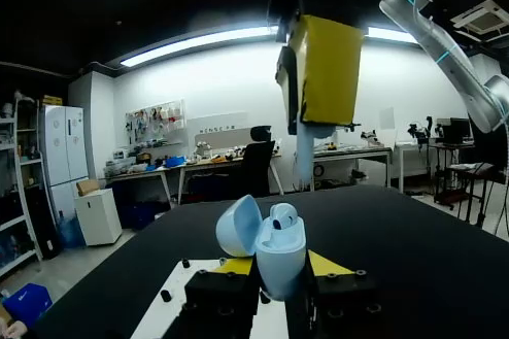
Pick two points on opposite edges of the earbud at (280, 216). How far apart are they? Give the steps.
Real span ≈ 1.4 cm
Endpoints: (271, 219), (296, 211)
Span in pixels = √((296 − 271)² + (219 − 211)²) = 26 px
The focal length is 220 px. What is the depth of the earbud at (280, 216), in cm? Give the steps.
Distance = focal length × real span / span in pixels = 220 × 1.4 / 26 = 11.8 cm
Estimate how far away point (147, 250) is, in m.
0.337
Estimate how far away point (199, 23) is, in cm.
235.4
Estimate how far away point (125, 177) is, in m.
2.445
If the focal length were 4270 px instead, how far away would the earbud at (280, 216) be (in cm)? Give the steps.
Distance = focal length × real span / span in pixels = 4270 × 1.4 / 26 = 229.9 cm
